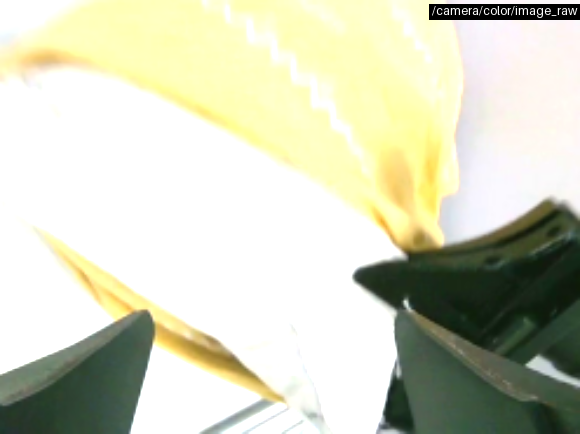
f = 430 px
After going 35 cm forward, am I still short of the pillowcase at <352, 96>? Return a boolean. false
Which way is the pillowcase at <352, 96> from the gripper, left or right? right
